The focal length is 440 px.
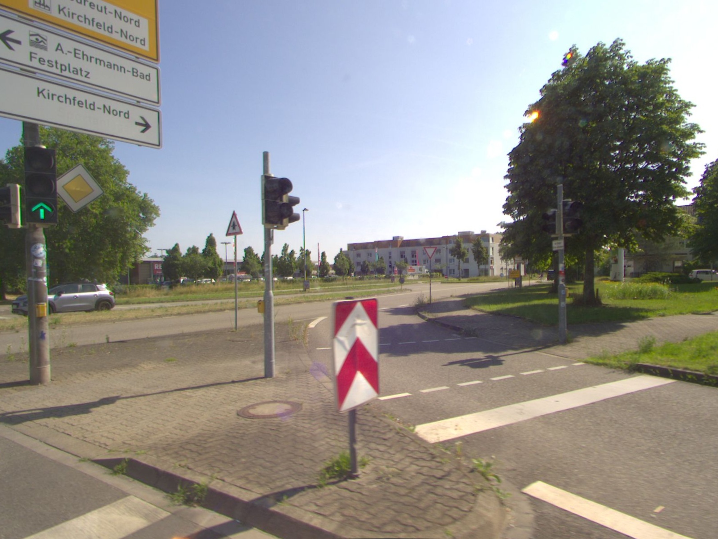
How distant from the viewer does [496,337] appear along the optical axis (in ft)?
38.4

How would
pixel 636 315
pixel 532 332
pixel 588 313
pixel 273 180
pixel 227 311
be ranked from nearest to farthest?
1. pixel 273 180
2. pixel 532 332
3. pixel 636 315
4. pixel 588 313
5. pixel 227 311

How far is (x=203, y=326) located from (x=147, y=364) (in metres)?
7.65

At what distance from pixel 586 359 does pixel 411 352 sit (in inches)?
141

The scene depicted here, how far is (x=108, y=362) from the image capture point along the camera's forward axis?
852cm

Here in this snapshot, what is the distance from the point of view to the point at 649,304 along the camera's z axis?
57.1 ft

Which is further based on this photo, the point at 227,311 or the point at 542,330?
the point at 227,311

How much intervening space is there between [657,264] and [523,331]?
187ft

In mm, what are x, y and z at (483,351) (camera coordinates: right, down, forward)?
(2762, 1748, 9579)

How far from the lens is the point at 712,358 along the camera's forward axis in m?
7.05

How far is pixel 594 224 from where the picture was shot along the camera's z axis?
14490 millimetres

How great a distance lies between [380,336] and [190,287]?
5204 centimetres

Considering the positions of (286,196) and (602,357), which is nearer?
(286,196)

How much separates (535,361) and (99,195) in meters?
8.40

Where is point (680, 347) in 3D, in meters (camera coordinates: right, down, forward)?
(5.78, 1.35, 7.56)

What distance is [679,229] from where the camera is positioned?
14518mm

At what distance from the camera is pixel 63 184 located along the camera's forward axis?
7.45 metres

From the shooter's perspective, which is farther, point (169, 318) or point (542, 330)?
point (169, 318)

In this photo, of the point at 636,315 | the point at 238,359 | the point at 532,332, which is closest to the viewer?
the point at 238,359

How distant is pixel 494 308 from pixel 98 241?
3871 centimetres

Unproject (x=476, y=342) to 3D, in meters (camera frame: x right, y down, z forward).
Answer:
(3.00, 1.79, 11.03)

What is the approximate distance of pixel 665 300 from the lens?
62.8 feet

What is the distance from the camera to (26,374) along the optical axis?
7513 mm
